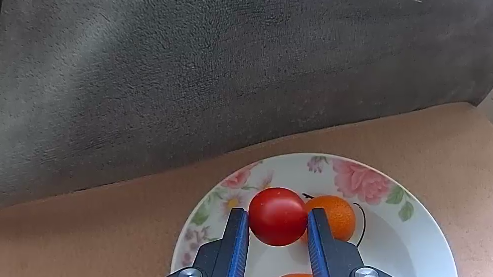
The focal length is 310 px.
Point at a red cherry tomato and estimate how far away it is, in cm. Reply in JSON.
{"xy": [277, 211], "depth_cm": 11.7}
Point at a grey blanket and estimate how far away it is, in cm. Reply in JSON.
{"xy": [180, 20], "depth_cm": 11.9}
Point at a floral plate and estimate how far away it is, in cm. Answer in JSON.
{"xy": [404, 242], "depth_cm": 19.6}
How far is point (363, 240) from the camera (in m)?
0.20
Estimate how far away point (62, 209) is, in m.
0.17
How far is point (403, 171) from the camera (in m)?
0.26
